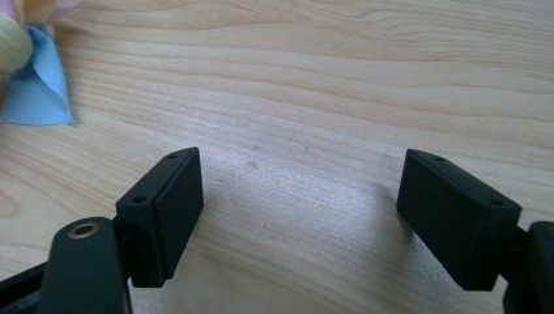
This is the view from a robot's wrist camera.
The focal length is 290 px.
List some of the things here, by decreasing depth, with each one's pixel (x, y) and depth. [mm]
plush toy: [37, 89]; 126 mm
blue cloth: [38, 93]; 125 mm

